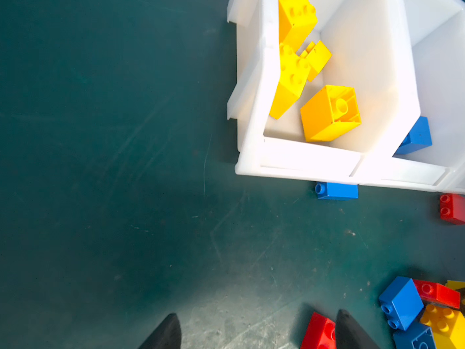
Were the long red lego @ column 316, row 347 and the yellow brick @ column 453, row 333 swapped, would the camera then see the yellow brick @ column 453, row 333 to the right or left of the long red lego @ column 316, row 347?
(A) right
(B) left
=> (B)
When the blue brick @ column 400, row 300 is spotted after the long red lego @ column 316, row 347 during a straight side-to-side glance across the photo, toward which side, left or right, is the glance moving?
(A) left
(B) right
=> (B)
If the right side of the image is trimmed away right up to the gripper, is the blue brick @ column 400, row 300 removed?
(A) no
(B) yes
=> (B)
